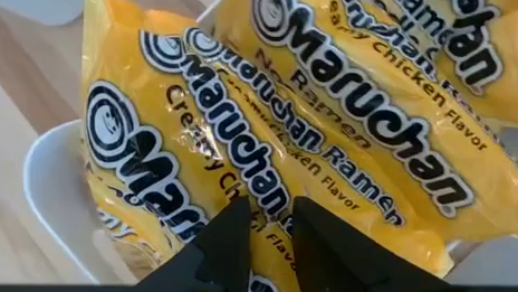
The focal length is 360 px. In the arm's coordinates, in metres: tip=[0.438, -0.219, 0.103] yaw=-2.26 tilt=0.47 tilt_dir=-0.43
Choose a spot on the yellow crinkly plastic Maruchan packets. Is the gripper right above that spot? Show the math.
Yellow crinkly plastic Maruchan packets: pixel (324, 139)
Where the gripper would land: (274, 211)
Error right in the image: about 0.015 m
Error up in the image: about 0.023 m
Image right, in the arm's axes = (cos(yaw), sin(yaw)) = (cos(-2.26), sin(-2.26)) = (-0.636, -0.772)
Image up, in the arm's axes = (-sin(yaw), cos(yaw)) = (0.772, -0.636)
Move = error right * image right + error up * image up = 0.015 * (-0.636, -0.772) + 0.023 * (0.772, -0.636) = (0.008, -0.026) m
Goal = tip + move = (0.438, -0.219) + (0.008, -0.026) = (0.446, -0.245) m
Length of the move = sqrt(0.008^2 + (-0.026)^2) = 0.027 m
Lined up (within 0.02 m)? 0.027 >= 0.02, so no
